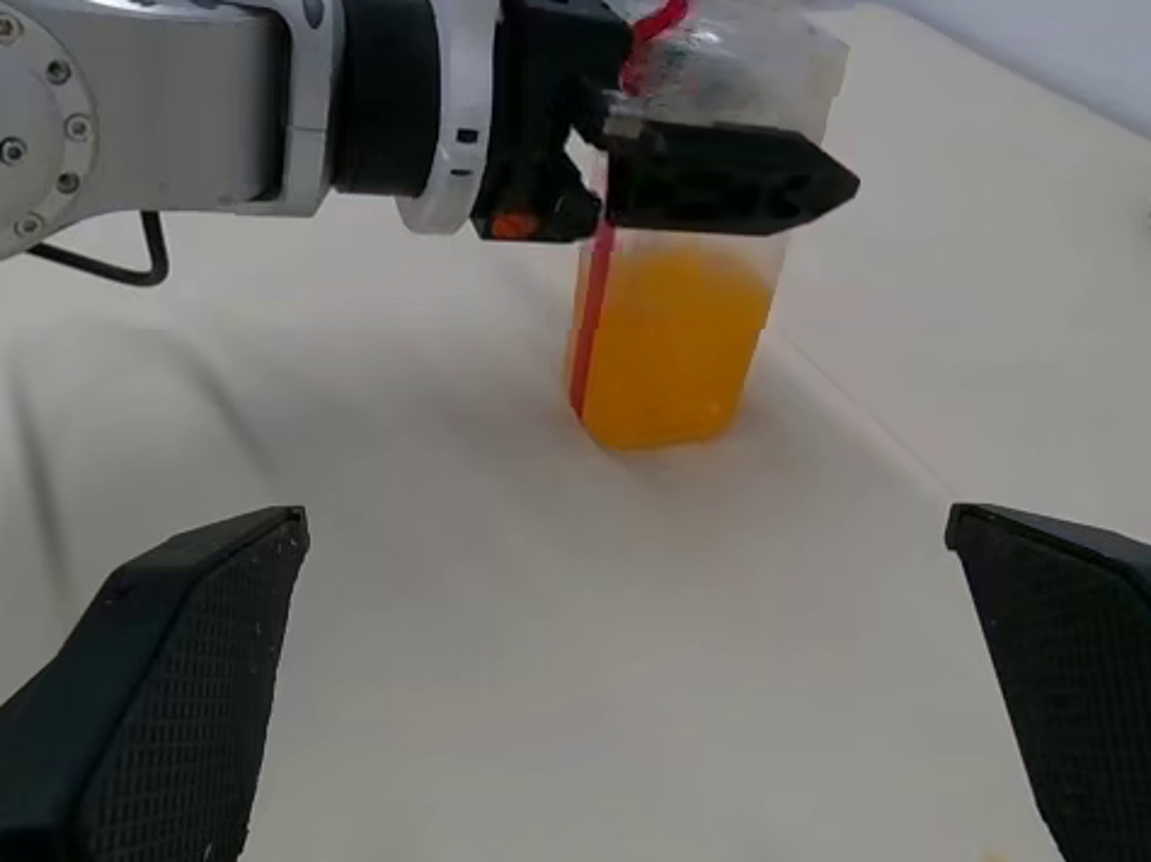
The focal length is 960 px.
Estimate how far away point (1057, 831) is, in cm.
8.3
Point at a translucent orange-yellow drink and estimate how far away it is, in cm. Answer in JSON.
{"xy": [672, 311], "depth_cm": 29.4}
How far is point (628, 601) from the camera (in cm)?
27.3
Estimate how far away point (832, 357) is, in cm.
38.1
